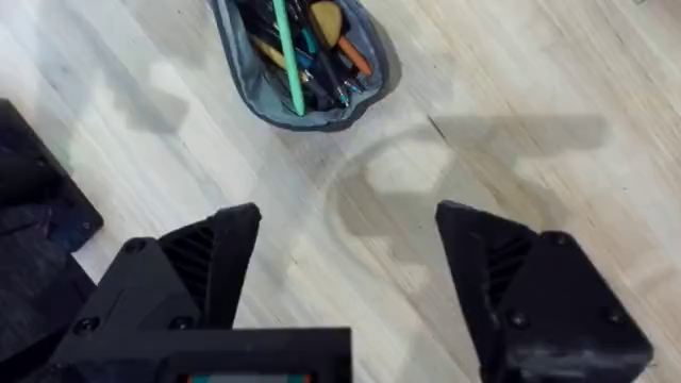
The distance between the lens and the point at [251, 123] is 16.6 in.
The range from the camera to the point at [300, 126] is 13.2 in.
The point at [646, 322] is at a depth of 14.7 in.
